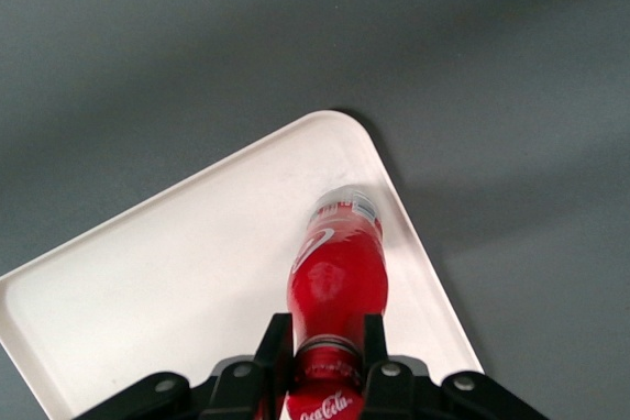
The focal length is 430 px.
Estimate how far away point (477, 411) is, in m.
0.091
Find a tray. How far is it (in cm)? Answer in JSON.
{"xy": [173, 286], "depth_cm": 34.3}
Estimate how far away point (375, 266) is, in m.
0.196
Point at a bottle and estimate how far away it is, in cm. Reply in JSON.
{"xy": [336, 286], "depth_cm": 17.5}
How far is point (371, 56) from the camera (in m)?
0.296
